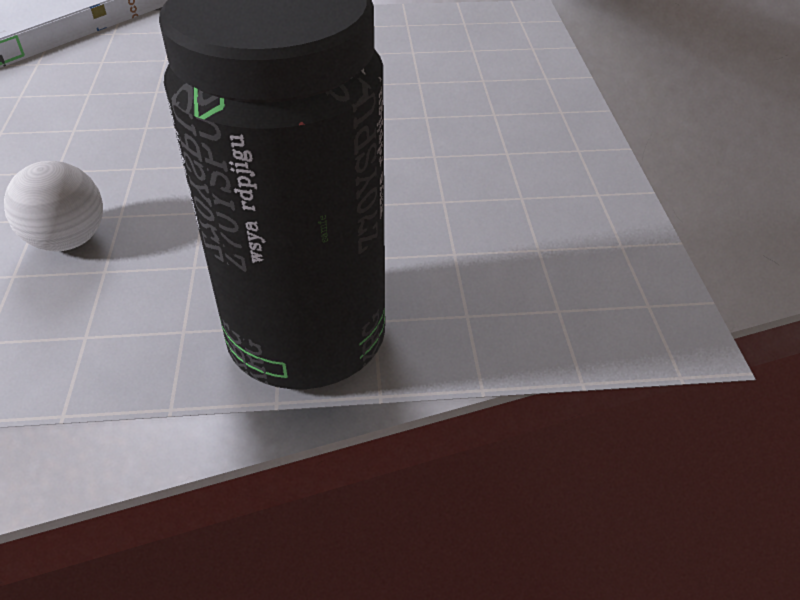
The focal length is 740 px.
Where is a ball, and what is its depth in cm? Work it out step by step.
Location: (53, 206)
Edge pixels: (53, 161), (53, 250)
Span in the image = 250 − 161 = 89 px
True span ≈ 3.8 cm
Distance = focal length × true span ÷ span in the image = 740 × 3.8 ÷ 89 = 31.6 cm
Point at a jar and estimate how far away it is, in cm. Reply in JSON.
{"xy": [285, 177], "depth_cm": 20.7}
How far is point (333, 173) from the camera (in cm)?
21.2
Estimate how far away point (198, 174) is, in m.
0.216
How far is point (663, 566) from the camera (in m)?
0.948
